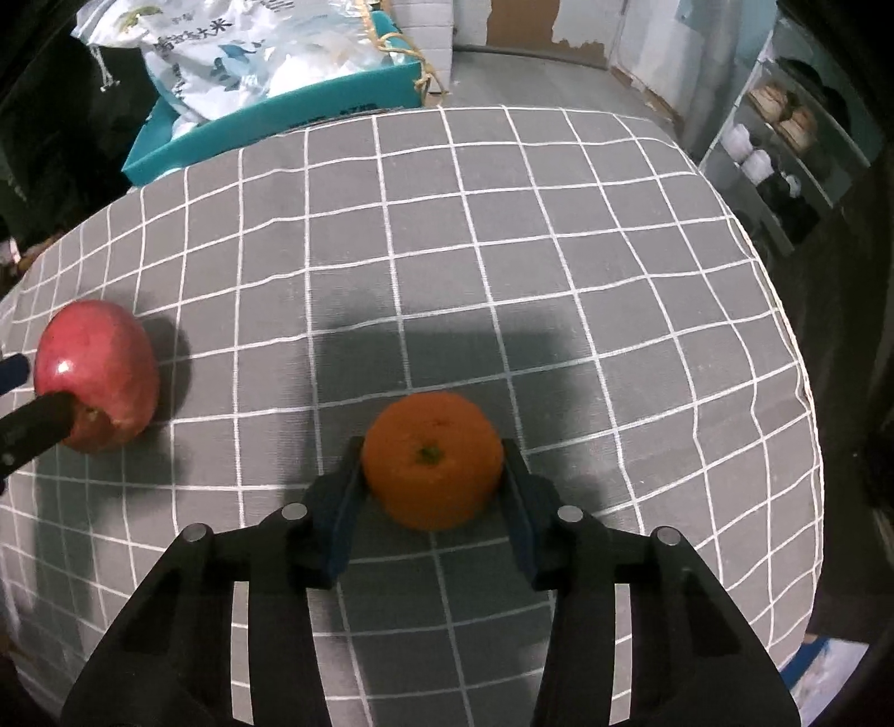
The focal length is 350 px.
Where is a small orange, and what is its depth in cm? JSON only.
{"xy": [433, 455], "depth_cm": 9.0}
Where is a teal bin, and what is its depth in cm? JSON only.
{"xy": [389, 86], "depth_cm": 26.6}
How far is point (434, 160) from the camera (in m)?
0.166
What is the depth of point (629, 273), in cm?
14.7
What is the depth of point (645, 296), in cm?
14.1
